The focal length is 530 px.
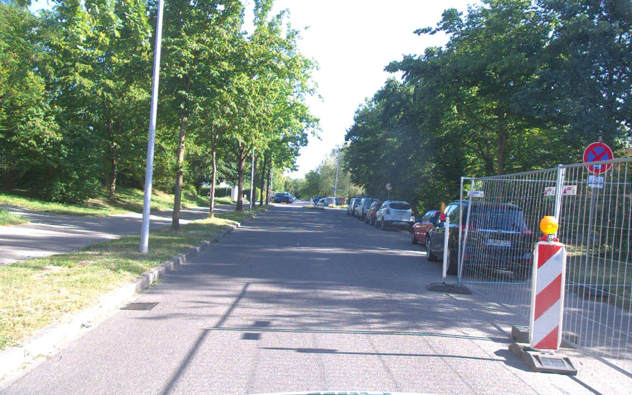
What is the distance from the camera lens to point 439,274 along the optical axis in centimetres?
1171

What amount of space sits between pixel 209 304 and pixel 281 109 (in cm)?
3118

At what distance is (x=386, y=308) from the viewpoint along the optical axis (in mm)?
7566

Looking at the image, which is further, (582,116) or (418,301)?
(582,116)

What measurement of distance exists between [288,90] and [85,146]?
55.9 feet

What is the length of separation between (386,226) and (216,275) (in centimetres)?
1999

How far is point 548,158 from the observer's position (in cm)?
2677

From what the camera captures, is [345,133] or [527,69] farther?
[345,133]

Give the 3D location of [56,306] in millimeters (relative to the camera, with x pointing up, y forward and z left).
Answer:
(-1294, 6407, 3192)

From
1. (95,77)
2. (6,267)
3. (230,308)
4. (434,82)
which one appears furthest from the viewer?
(95,77)

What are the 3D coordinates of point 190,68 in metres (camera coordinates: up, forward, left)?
(3.96, 17.64, 4.33)

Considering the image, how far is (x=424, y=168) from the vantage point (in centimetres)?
3254

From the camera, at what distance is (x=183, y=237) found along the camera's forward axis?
16008 mm

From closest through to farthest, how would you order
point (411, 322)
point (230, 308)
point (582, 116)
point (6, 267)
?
point (411, 322)
point (230, 308)
point (6, 267)
point (582, 116)

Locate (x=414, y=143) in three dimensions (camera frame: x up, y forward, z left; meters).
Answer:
(2.67, 29.44, -5.18)

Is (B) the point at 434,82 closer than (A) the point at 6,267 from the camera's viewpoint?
No

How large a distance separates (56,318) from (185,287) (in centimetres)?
320

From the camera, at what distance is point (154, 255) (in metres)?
11.4

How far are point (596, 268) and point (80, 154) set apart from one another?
79.2 ft

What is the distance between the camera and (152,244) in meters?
13.2

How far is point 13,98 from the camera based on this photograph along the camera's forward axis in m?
26.6

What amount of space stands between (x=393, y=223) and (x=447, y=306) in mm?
21296

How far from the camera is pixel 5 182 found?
30.9 metres
